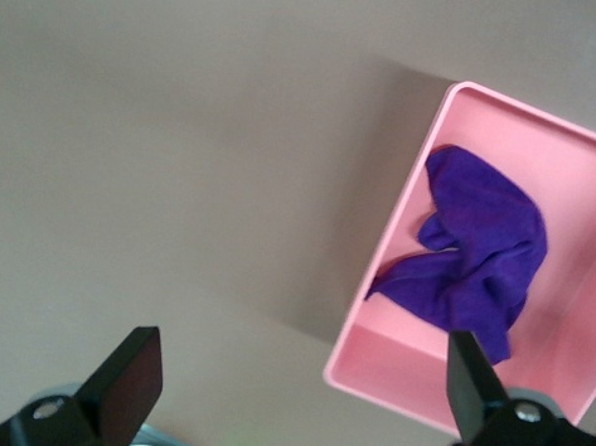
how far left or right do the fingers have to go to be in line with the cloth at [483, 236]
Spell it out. Right fifteen centimetres
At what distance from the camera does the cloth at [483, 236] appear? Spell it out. Forty-seven centimetres
